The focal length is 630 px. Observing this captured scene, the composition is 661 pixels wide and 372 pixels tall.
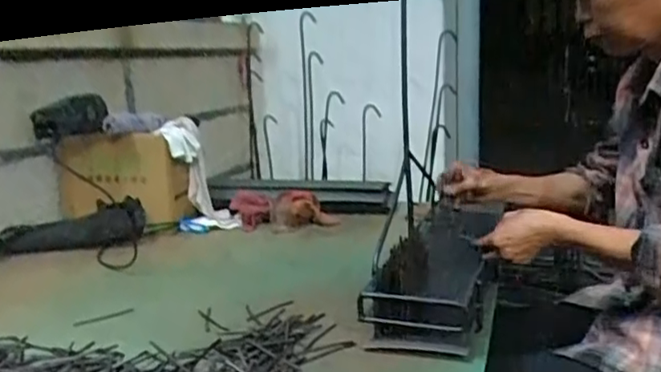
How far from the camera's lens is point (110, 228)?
1.40 m

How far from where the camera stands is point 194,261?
135.9cm

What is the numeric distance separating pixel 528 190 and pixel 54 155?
1.08 metres

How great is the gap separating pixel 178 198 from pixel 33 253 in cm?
35.2

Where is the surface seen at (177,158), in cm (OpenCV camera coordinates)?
(-36.8, -6.7, 151.8)

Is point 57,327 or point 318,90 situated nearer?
point 57,327

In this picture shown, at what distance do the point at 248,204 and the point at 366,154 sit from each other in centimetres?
78.4

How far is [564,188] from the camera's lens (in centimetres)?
115.5

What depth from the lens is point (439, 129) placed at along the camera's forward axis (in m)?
2.17

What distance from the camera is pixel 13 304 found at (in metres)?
1.18

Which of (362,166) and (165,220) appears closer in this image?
(165,220)

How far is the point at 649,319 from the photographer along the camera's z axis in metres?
0.88

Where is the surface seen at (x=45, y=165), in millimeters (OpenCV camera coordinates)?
(-672, -48, 1484)

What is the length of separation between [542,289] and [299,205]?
672 millimetres

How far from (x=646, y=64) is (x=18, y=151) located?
1341 millimetres

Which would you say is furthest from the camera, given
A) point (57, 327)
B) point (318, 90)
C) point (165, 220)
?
point (318, 90)

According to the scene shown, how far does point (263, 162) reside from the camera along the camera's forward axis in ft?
8.20

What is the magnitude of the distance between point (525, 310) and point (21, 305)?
93.3 centimetres

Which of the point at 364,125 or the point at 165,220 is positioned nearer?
the point at 165,220

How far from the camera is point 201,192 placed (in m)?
1.62

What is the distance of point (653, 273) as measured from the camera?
0.79 metres

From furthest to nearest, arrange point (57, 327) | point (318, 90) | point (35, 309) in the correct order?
1. point (318, 90)
2. point (35, 309)
3. point (57, 327)

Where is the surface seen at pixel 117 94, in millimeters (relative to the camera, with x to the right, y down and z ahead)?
(-624, -269, 1845)
